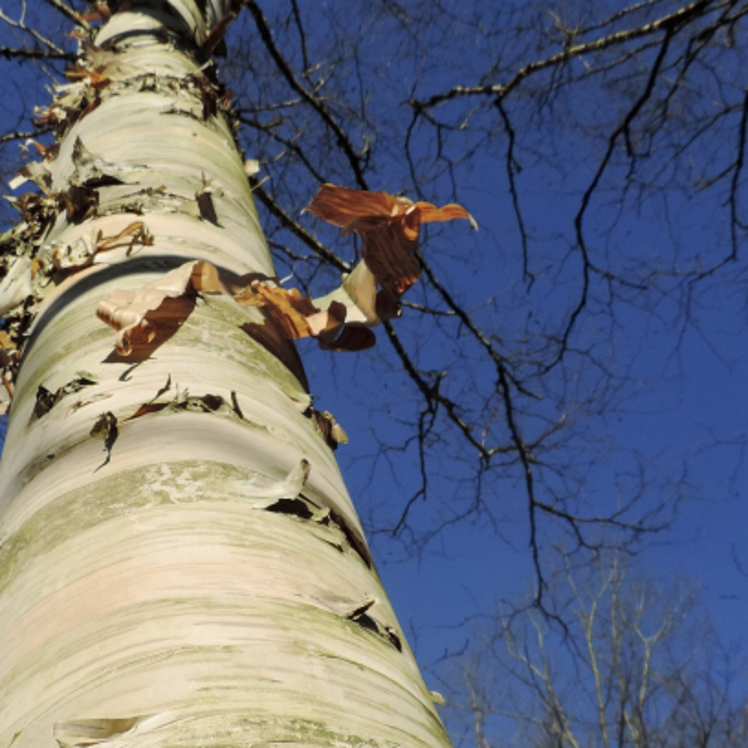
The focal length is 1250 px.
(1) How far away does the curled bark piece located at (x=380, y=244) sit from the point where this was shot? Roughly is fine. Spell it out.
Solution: Ninety-two centimetres.
